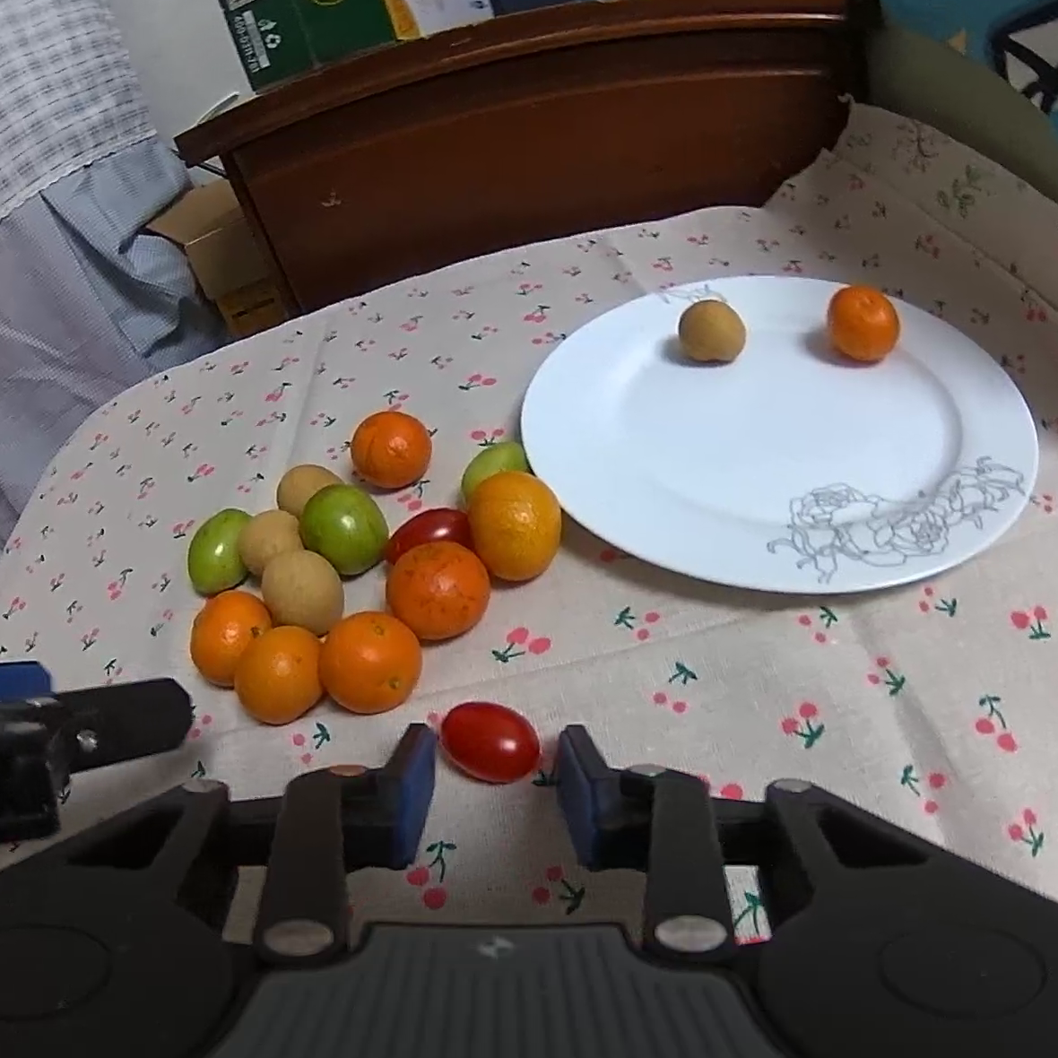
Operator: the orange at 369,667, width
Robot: 0.030 m
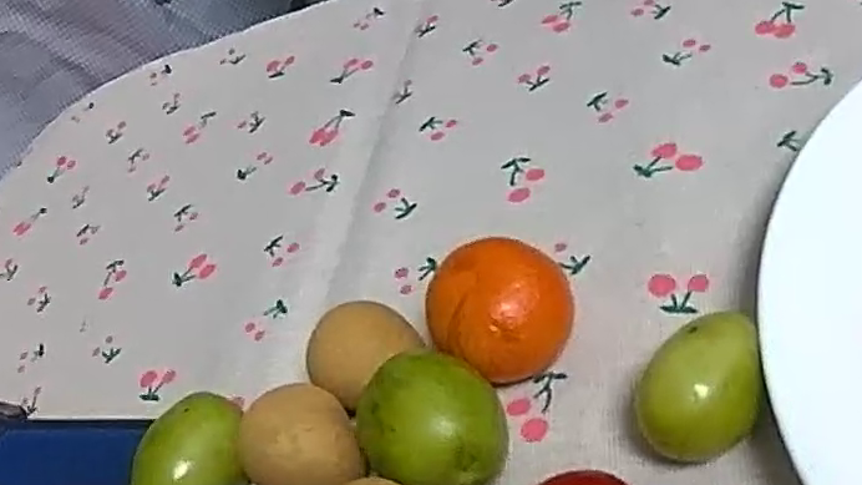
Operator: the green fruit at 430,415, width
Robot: 0.032 m
